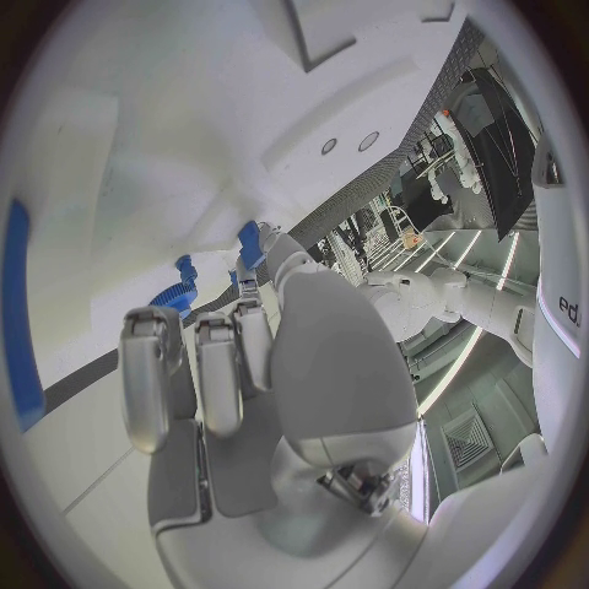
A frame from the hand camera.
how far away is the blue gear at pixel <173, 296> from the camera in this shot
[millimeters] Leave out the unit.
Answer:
139
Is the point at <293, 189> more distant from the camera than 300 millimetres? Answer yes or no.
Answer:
No.
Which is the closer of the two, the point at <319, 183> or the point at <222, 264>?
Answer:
point at <319, 183>
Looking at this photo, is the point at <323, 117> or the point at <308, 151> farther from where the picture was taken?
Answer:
point at <308, 151>
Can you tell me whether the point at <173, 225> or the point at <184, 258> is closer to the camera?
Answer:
point at <173, 225>
